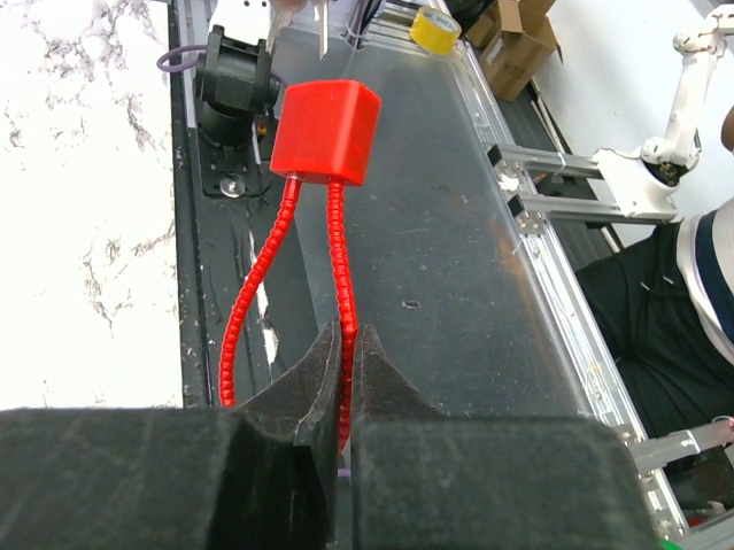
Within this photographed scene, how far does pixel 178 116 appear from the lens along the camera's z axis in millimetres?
590

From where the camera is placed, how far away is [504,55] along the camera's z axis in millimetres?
2327

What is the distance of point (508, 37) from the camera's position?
7.366 feet

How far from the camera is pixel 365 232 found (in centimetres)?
61.7

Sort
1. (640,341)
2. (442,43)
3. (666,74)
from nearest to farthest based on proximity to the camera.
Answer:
(640,341) → (442,43) → (666,74)

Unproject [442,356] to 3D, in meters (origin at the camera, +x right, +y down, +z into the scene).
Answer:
(0.096, 0.104, 0.570)

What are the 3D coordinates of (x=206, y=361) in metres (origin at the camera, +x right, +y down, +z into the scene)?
(-0.165, 0.088, 0.460)

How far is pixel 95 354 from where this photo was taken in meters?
0.421

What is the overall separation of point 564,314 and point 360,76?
0.522 meters

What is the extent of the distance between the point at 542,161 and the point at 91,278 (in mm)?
742

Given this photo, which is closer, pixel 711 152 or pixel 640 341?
pixel 640 341

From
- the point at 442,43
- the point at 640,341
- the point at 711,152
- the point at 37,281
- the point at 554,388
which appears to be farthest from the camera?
the point at 711,152

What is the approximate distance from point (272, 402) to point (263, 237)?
48.2 centimetres

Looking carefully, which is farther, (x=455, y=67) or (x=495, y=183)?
(x=455, y=67)

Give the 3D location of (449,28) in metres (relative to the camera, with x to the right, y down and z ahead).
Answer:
(0.164, -0.490, 0.890)

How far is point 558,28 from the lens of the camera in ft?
7.938

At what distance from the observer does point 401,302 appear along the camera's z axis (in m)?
0.585

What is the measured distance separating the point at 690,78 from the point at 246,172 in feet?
2.311

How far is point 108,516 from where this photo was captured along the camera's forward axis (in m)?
0.029

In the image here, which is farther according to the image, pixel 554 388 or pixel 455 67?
pixel 455 67

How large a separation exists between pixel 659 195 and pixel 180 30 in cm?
88.4

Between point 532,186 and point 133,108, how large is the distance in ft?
2.128

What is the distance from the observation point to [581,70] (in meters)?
2.316
